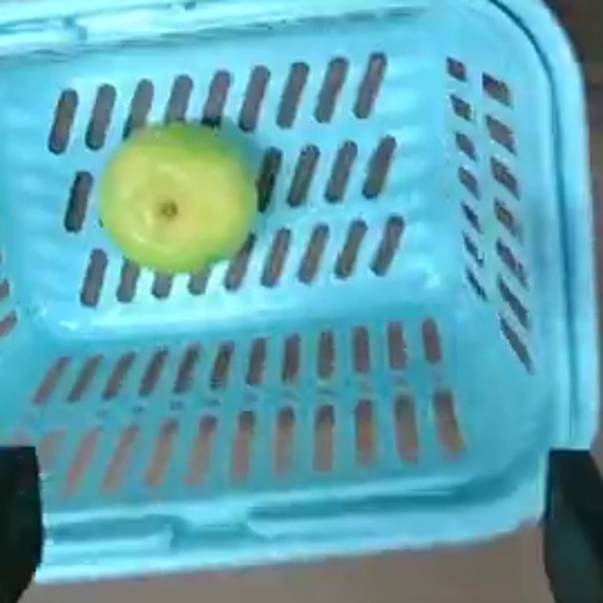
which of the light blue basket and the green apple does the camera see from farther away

the green apple

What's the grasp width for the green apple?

79mm

